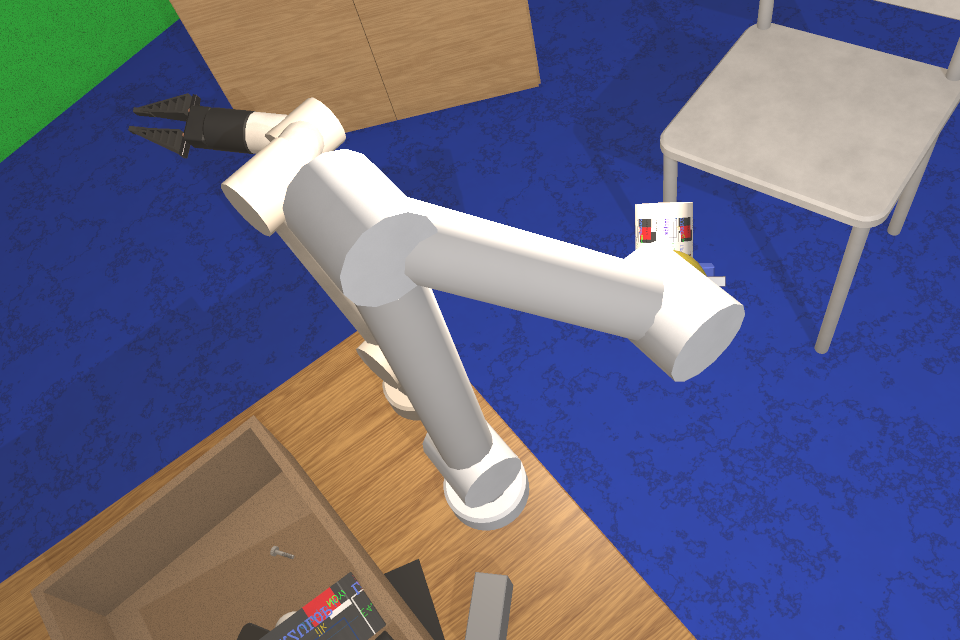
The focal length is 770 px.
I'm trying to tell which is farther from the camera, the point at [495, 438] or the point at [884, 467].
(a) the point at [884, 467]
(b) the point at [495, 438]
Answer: (a)
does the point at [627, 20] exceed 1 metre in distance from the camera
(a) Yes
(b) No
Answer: (a)
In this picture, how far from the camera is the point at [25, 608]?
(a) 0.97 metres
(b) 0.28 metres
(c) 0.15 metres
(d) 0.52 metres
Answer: (a)
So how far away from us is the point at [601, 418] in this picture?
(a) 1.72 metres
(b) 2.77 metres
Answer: (a)
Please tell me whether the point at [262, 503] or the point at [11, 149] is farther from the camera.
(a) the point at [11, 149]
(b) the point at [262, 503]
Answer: (a)
